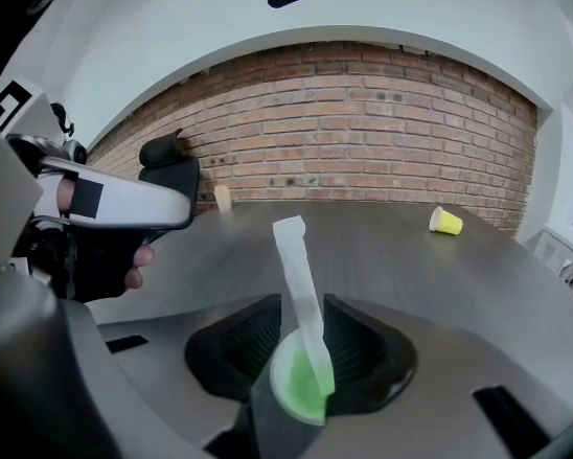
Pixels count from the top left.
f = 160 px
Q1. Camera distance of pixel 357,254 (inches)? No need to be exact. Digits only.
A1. 13

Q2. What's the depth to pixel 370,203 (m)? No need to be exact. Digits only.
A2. 0.58

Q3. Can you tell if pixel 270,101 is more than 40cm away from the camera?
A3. Yes.

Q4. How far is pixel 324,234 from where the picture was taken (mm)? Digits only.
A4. 405

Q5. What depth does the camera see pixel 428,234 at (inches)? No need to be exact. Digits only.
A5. 13

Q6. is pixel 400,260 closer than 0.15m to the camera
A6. No.

